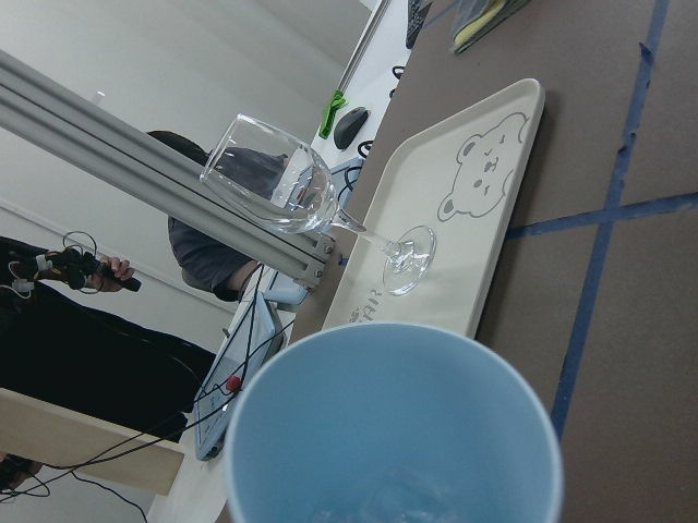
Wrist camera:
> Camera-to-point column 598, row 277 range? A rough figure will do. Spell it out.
Eleven inches.
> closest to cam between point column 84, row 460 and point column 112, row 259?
Point column 84, row 460.
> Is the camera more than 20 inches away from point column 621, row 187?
No.
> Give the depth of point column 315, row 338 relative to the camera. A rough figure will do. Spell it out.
Seven inches.
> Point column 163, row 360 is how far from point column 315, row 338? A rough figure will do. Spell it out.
Fifty-three inches.
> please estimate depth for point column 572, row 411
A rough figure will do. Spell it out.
Ten inches.
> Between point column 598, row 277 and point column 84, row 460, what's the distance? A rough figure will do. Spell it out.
Forty-two inches.
